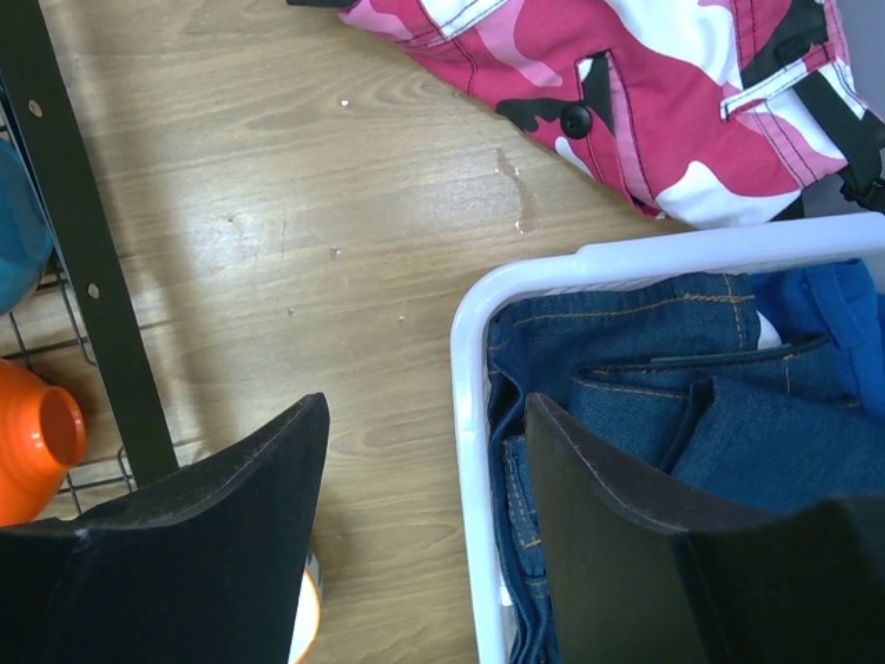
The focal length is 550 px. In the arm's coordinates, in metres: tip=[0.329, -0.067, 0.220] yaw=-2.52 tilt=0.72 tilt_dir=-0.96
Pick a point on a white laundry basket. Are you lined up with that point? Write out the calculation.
White laundry basket: at (616, 266)
Where the gripper would land if lowered vertically: (434, 318)
Offset right in the picture ≈ 0.084 m
Offset up in the picture ≈ 0.035 m
Picture right, in the arm's axes = (cos(yaw), sin(yaw)) = (cos(-2.52), sin(-2.52)) = (-0.813, -0.582)
Picture up, in the arm's axes = (-sin(yaw), cos(yaw)) = (0.582, -0.813)
Move = offset right * picture right + offset up * picture up = 0.084 * (-0.813, -0.582) + 0.035 * (0.582, -0.813) = (-0.048, -0.077) m
Goal = tip + move = (0.329, -0.067) + (-0.048, -0.077) = (0.281, -0.144) m
Distance to move = sqrt((-0.048)^2 + (-0.077)^2) = 0.091 m
Lined up (within 0.02 m)? 0.091 >= 0.02, so no
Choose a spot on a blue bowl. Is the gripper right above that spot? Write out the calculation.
Blue bowl: at (25, 241)
Where the gripper would land if lowered vertically: (434, 318)
Offset right in the picture ≈ -0.217 m
Offset up in the picture ≈ 0.051 m
Picture right, in the arm's axes = (cos(yaw), sin(yaw)) = (cos(-2.52), sin(-2.52)) = (-0.813, -0.582)
Picture up, in the arm's axes = (-sin(yaw), cos(yaw)) = (0.582, -0.813)
Move = offset right * picture right + offset up * picture up = -0.217 * (-0.813, -0.582) + 0.051 * (0.582, -0.813) = (0.206, 0.085) m
Goal = tip + move = (0.329, -0.067) + (0.206, 0.085) = (0.535, 0.018) m
Distance to move = sqrt(0.206^2 + 0.085^2) = 0.223 m
Lined up (within 0.02 m)? 0.223 >= 0.02, so no
